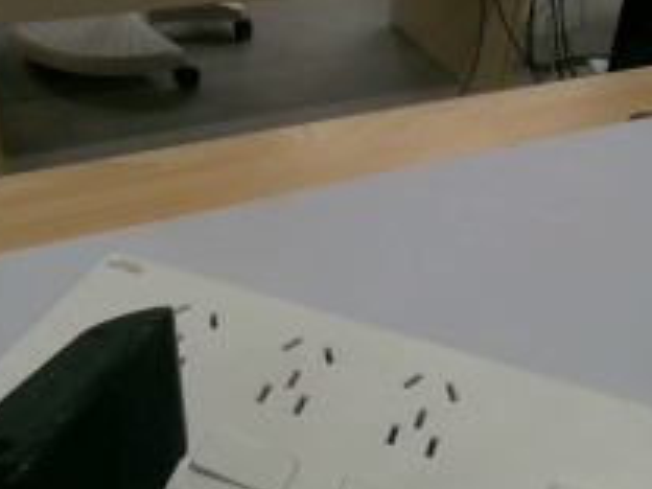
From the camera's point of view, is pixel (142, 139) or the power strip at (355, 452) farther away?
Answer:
Pixel (142, 139)
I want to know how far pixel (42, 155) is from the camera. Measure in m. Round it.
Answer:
1.58 m
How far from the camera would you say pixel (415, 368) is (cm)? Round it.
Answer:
23 cm
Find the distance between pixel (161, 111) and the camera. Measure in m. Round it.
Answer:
1.75 m
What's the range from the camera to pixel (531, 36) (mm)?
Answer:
1756 mm
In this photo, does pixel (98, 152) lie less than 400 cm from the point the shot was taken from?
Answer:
Yes
